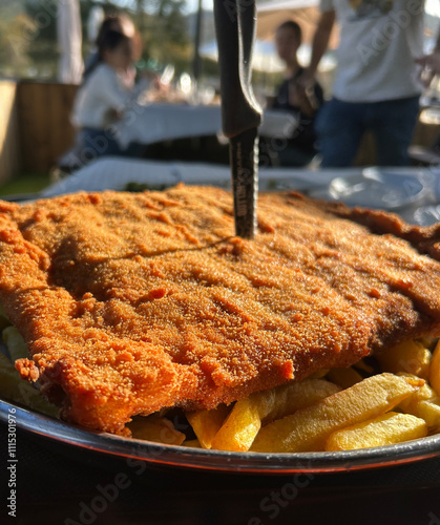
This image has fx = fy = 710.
Query: The spot at pixel (186,276) or the person in white shirt seen at (106,100): which one is nearer the camera?
Result: The spot at pixel (186,276)
Query: I want to know how far the person in white shirt seen at (106,100) is from the person with dark hair seen at (294,102). Measure in metres.
Result: 1.18 m
Query: How far off is the spot at pixel (186,276) from the spot at pixel (1,93) in metres?
Result: 3.50 m
Query: If I'm looking through this camera, how far away is the spot at pixel (1,93) in metres?
Result: 5.06 m
Query: Out of the person with dark hair seen at (294,102) and the spot at pixel (129,305), which is closer in?
Result: The spot at pixel (129,305)
Query: How far into the scene is the spot at pixel (268,351), counting from the camera in metres?
Result: 2.03 m
